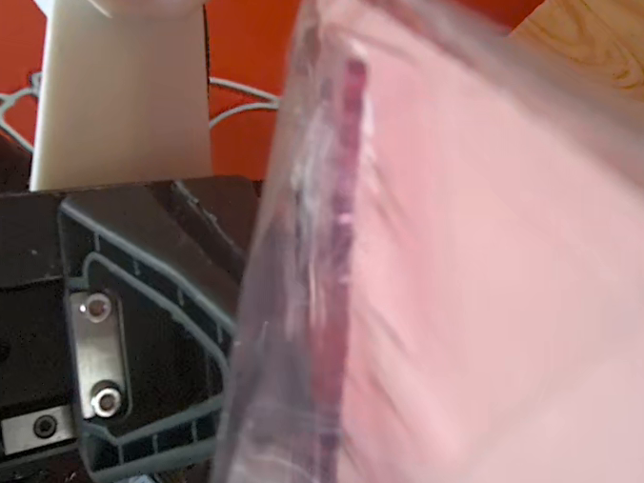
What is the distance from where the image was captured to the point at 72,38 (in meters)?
0.15

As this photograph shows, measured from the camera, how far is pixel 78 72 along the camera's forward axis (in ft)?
0.50

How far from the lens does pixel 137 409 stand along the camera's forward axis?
0.14 metres

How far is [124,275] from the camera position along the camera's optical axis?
14.4 centimetres

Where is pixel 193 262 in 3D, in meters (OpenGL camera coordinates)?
(-0.028, -0.004, -0.139)

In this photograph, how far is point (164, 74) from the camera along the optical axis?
15.7 cm

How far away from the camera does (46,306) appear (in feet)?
0.53

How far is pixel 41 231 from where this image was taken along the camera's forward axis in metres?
0.15

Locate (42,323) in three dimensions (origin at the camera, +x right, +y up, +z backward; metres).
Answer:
(-0.071, -0.019, -0.161)

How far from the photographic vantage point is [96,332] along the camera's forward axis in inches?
5.78

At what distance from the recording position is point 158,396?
146 mm
